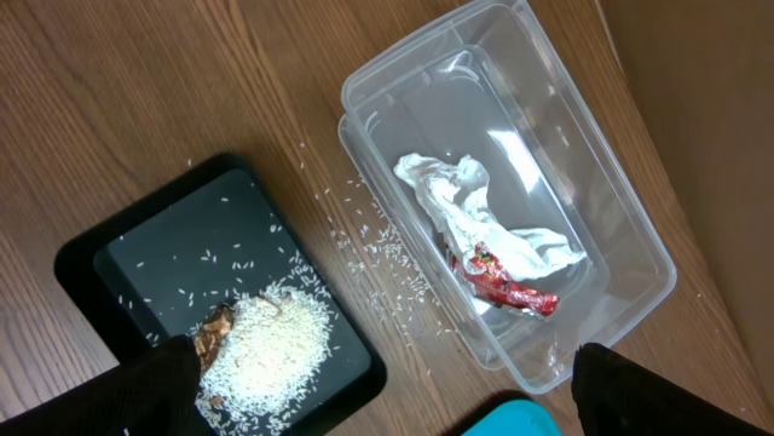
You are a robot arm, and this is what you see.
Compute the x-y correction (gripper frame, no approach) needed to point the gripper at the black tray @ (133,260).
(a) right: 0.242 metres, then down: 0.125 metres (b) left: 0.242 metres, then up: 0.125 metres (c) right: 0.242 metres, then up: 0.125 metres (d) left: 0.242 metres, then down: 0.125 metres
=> d
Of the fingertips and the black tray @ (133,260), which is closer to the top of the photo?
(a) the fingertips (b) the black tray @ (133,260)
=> b
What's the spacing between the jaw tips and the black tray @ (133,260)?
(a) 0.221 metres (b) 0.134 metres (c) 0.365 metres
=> c
